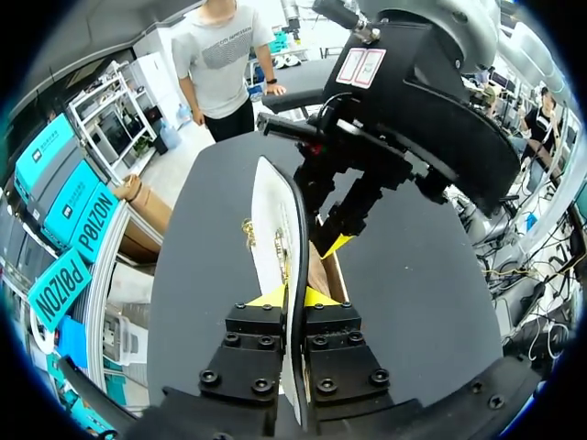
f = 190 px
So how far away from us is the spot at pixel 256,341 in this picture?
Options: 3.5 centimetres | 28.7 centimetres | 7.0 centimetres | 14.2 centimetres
7.0 centimetres
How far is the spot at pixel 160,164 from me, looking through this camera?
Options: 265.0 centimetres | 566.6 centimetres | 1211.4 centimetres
265.0 centimetres
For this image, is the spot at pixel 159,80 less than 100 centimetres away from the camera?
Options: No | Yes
No
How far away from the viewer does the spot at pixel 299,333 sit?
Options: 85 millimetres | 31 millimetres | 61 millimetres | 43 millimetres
85 millimetres
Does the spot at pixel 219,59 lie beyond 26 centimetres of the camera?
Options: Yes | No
Yes
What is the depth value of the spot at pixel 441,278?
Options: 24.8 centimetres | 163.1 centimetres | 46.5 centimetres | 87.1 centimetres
24.8 centimetres
